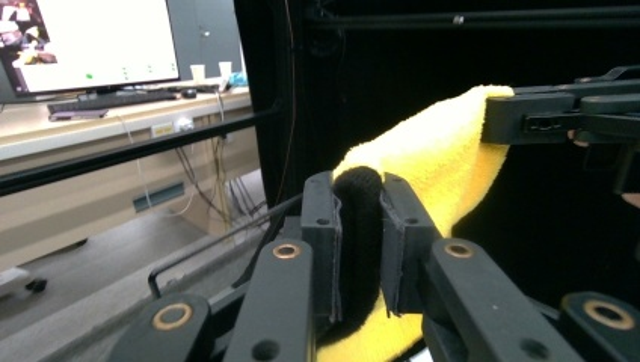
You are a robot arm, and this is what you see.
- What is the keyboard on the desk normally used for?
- It is normally used for typing text and commands into a computer.
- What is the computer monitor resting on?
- The monitor is on the desk at the left, behind a keyboard.
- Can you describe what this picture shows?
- Your black gripper jaws are in front of a yellow and black cloth that another black gripper is holding at the upper right, with a desk, monitor and keyboard in the background at the left.
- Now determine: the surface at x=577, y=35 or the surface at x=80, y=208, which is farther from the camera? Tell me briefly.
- Farther: the surface at x=80, y=208
